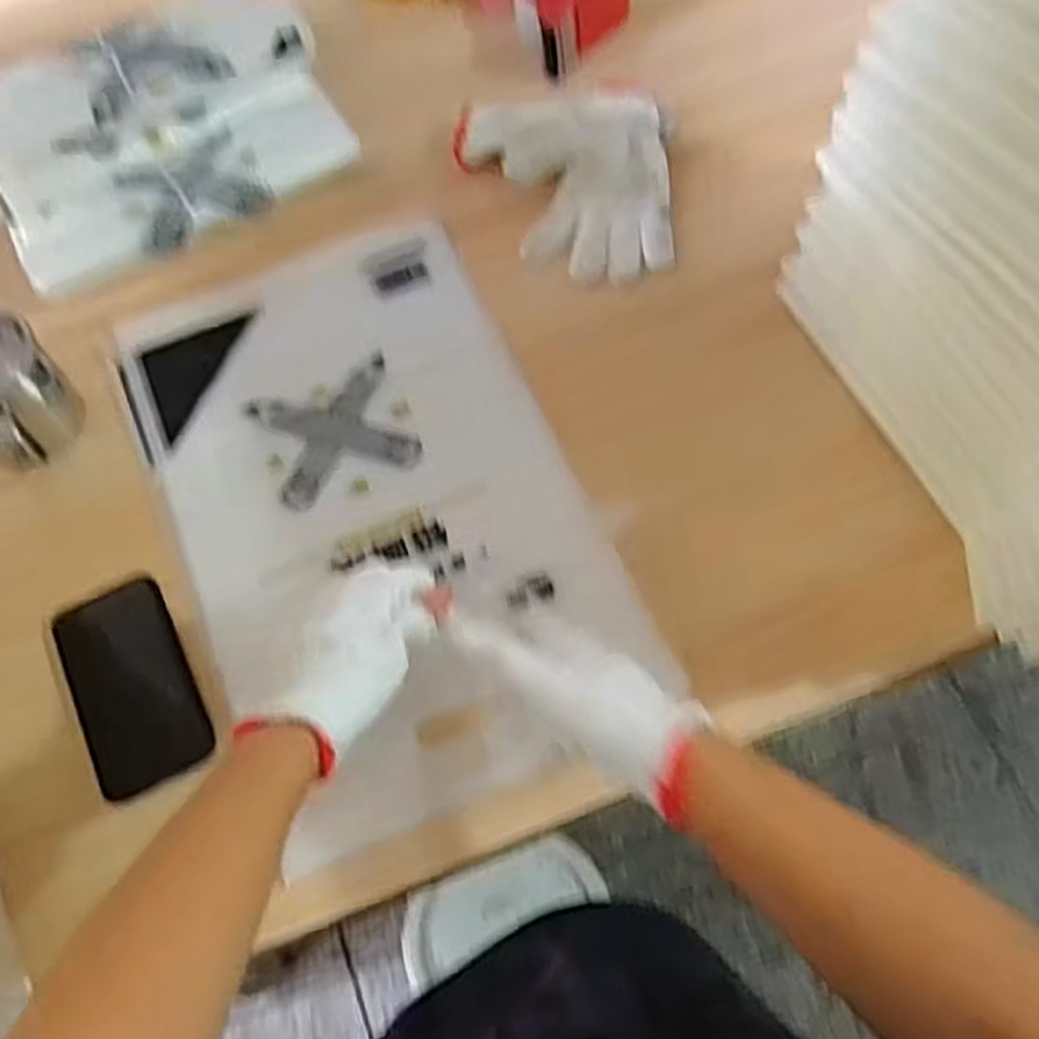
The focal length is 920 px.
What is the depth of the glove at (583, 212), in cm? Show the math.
Edge pixels: (455, 157), (668, 157)
Real size across the line of sight ≈ 18.6 cm
Apparent size = 668 - 455 = 213 px
Depth = focal length * real size / apparent size = 920 * 18.6 / 213 = 80.3 cm
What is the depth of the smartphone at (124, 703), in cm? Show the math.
Edge pixels: (95, 595), (165, 782)
Real size across the line of sight ≈ 13.8 cm
Apparent size = sqrt((165 - 95)^2 + (782 - 595)^2) = 200 px
Depth = focal length * real size / apparent size = 920 * 13.8 / 200 = 63.5 cm
